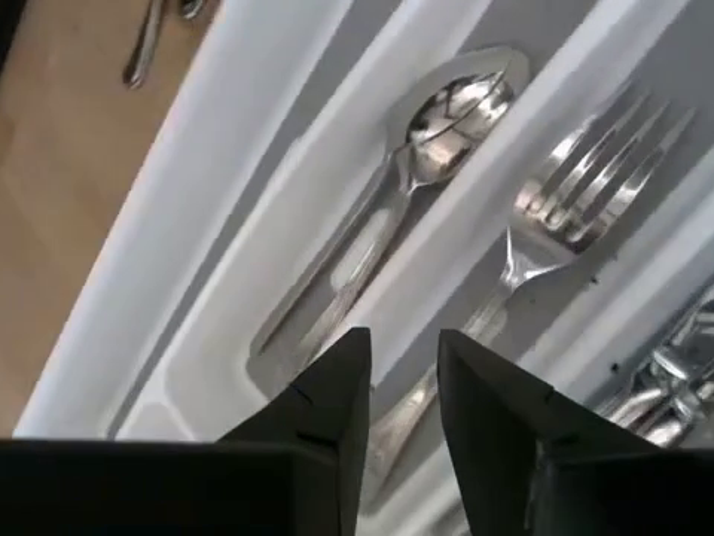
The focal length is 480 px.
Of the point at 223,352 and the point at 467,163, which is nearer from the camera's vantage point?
the point at 467,163

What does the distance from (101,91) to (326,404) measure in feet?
1.070

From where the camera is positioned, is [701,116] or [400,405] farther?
[400,405]

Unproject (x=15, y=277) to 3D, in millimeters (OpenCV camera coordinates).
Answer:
(-266, 8, 368)

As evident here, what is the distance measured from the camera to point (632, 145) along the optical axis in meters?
0.149

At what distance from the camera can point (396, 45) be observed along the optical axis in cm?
17.8

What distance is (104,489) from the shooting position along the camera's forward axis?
0.035 meters

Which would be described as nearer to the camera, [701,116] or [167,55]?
[701,116]

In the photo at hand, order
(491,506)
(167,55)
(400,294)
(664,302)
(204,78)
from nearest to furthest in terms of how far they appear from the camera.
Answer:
1. (491,506)
2. (664,302)
3. (400,294)
4. (204,78)
5. (167,55)

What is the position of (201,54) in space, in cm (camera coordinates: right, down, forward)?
(-6.4, -8.8, 19.8)

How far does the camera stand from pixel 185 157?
216 mm

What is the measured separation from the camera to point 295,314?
21.6cm

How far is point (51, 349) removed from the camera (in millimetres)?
333

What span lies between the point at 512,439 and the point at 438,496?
120 mm

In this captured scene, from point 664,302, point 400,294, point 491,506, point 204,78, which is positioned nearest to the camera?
point 491,506

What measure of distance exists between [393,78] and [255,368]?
0.142 meters

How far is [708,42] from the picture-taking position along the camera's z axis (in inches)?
5.80

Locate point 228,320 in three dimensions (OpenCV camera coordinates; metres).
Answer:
(-0.059, 0.024, 0.218)

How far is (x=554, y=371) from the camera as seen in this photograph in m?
0.150

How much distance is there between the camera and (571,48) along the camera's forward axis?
0.149m

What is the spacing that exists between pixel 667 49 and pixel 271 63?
0.496ft

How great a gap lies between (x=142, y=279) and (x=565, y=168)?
0.200 metres

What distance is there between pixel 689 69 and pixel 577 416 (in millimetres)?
135
